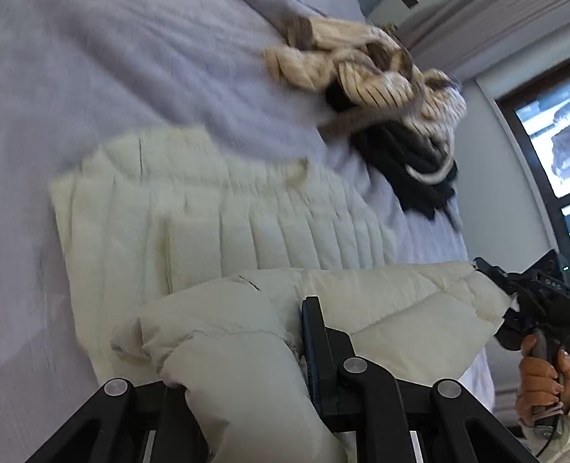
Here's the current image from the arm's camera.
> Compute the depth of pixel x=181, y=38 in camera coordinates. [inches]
~16.7 inches
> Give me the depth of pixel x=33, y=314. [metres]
~0.191 metres
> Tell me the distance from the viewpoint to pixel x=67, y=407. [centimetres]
~17.7 centimetres
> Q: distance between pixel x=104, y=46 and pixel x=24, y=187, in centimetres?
~23.4 centimetres
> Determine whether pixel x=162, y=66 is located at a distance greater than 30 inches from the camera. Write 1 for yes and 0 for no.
0
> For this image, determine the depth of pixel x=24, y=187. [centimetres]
~21.4 centimetres
